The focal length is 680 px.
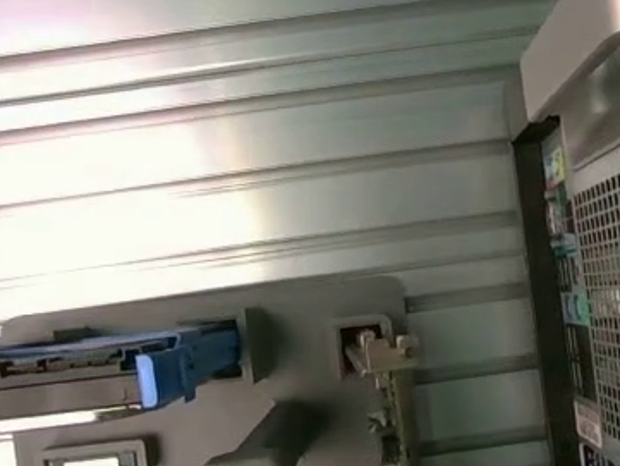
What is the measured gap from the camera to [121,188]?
0.39 m

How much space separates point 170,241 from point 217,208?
3.1 cm

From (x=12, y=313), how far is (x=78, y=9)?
169 mm

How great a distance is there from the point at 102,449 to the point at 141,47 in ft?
0.71

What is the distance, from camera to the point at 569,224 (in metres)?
0.31

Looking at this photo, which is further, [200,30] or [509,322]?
[200,30]

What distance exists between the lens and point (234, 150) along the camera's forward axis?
0.38 meters

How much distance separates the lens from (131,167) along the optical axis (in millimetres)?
386

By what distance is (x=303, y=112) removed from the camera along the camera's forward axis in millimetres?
379

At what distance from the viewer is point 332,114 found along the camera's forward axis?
37.7cm

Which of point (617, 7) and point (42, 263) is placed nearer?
point (617, 7)

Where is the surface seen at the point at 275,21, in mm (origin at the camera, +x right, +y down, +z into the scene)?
(-17, -113, 384)

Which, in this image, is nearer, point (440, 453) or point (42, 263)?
point (440, 453)

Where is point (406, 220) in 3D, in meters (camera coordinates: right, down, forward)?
(0.053, -0.006, 0.369)

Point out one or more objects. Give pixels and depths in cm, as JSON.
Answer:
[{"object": "gpu", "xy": [390, 406], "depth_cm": 28.9}]

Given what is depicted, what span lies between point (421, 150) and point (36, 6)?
0.730 ft

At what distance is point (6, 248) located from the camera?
0.39 m

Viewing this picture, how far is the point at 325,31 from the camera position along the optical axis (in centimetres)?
38.0
